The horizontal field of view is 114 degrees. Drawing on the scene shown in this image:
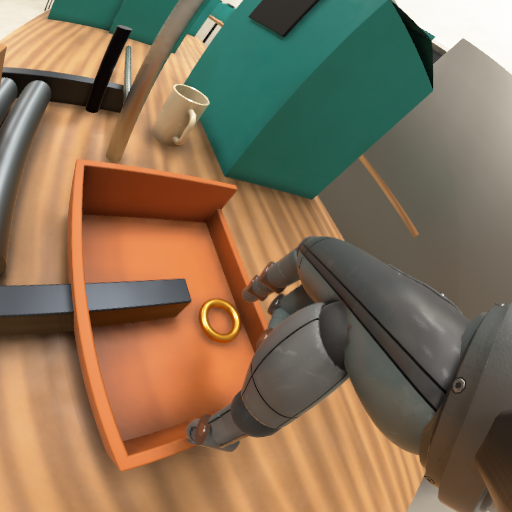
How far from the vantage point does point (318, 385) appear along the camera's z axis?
8.1 cm

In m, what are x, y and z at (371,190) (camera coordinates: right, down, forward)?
(0.648, -0.367, 1.318)

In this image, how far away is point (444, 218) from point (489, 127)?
0.559m

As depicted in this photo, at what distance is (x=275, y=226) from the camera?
21.31 inches

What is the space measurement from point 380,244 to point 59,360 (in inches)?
55.66

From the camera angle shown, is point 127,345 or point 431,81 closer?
point 127,345

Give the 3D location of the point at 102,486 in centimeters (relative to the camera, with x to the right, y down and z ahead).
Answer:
(-14.0, 21.0, 13.7)

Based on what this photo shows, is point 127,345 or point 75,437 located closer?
point 75,437

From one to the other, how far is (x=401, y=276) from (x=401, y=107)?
0.634 meters

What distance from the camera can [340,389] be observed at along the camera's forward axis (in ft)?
1.285

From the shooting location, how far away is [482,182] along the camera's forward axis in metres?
0.863

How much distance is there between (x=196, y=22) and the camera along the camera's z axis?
1.294 metres

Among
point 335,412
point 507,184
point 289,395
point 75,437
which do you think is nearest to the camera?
point 289,395

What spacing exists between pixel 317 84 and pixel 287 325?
1.484ft

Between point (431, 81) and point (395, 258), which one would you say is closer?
point (431, 81)

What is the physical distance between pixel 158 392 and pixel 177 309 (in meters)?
0.091

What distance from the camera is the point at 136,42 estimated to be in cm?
73.0

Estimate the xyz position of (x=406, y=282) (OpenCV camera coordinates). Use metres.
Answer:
(0.050, 0.009, 0.076)

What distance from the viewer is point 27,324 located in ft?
0.513

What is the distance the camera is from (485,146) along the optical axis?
32.44 inches

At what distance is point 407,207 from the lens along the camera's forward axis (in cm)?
117.1

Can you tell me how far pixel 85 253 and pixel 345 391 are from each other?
45.3 cm

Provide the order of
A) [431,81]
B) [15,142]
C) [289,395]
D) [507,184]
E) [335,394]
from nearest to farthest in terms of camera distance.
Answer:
[289,395], [15,142], [335,394], [431,81], [507,184]
